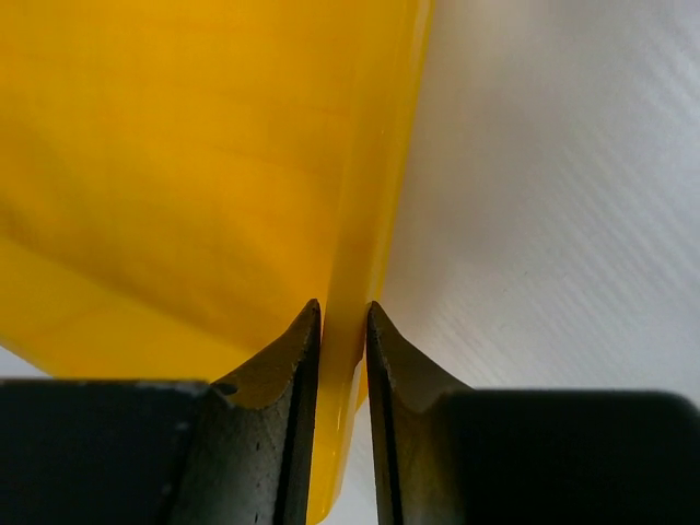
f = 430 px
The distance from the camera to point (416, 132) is 160 millimeters.
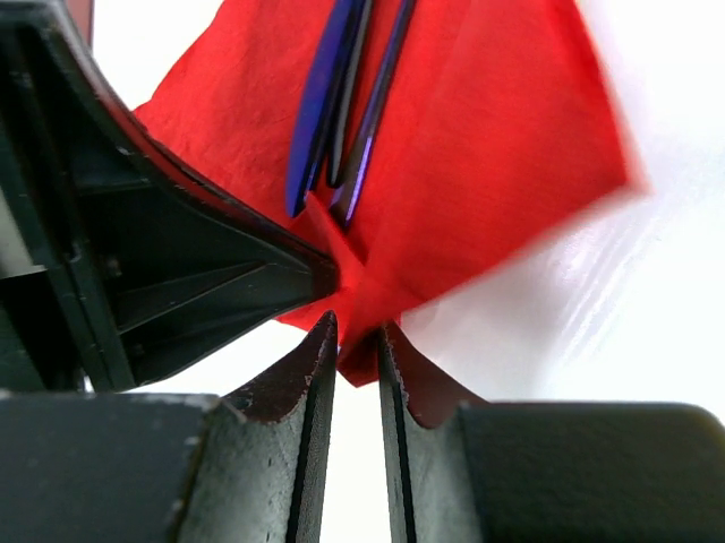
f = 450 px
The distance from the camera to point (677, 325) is 124 millimeters.
